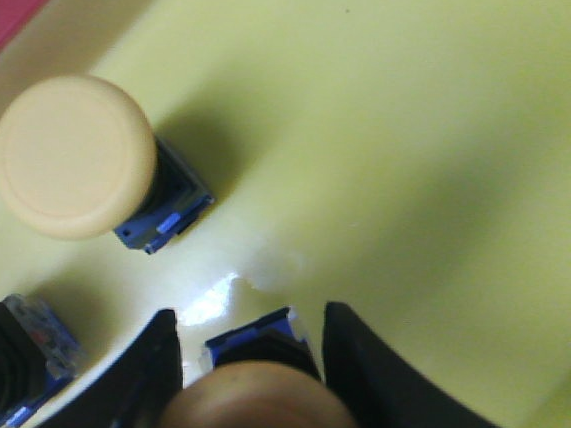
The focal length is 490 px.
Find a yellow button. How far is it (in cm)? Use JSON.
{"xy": [74, 146], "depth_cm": 11.8}
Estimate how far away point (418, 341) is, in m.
0.181
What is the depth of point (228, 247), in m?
0.192
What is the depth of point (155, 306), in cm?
19.2
